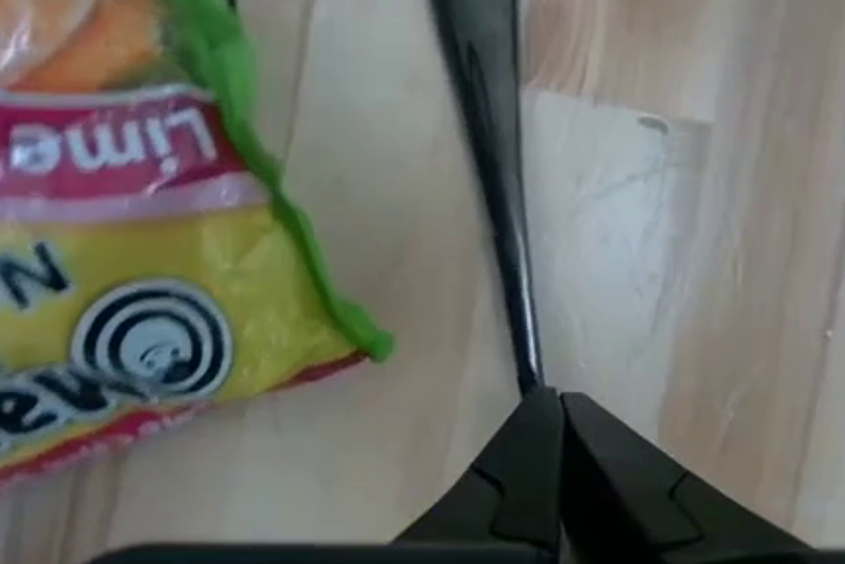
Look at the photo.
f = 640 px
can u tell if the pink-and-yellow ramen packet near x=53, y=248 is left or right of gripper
left
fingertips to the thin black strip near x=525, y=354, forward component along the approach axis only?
around 1.1 in
